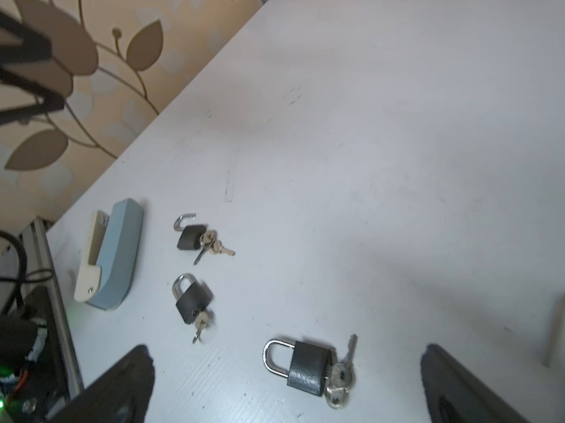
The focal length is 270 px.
Input: To swap the dark-bodied silver-shackled padlock at 320,376 and the lock at 193,233, which way should someone at the camera slide the dark-bodied silver-shackled padlock at 320,376, right or left?
Output: left
Input: Working leftmost-first in the camera view, which should be grasped before the other, the lock at 193,233 or the dark-bodied silver-shackled padlock at 320,376?
Output: the lock
Input: After applying np.flipud to the image, which would appear lower, the dark-bodied silver-shackled padlock at 320,376 or the lock at 193,233?
Output: the lock
Input: Suppose the photo is turned upside down. Does the lock at 193,233 end up nearer the top than the dark-bodied silver-shackled padlock at 320,376?
Output: no
